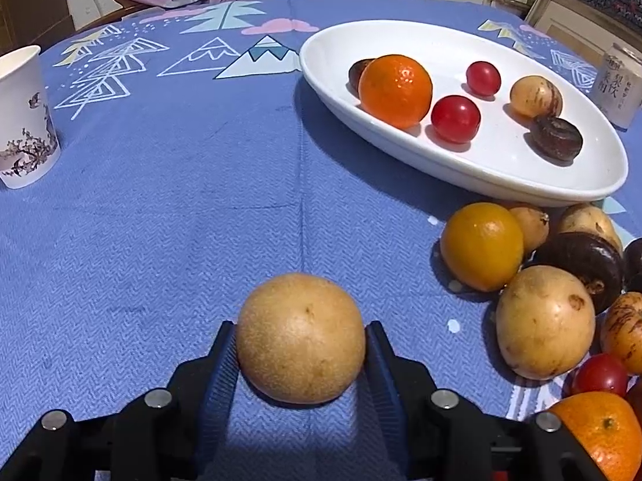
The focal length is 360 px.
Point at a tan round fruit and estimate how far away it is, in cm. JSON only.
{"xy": [301, 339], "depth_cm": 10.3}
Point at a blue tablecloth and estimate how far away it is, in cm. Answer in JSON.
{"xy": [132, 239], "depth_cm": 16.4}
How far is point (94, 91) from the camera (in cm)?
27.9
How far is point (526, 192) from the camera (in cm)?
14.1
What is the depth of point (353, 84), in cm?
23.3
